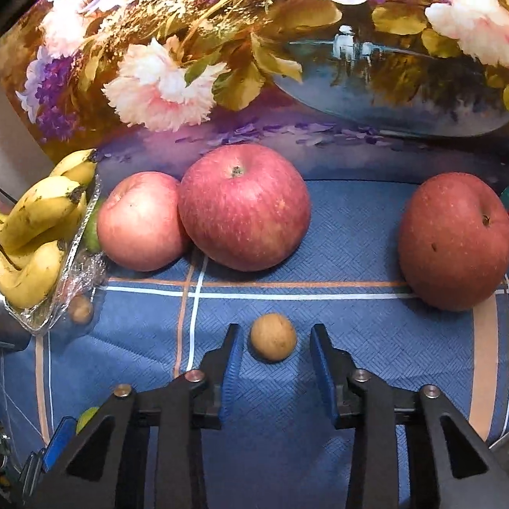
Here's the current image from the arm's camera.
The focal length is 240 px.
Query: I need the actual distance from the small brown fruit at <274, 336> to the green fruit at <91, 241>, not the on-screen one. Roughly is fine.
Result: My estimate is 16 centimeters.
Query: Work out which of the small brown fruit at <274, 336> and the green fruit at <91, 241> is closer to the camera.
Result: The small brown fruit is nearer.
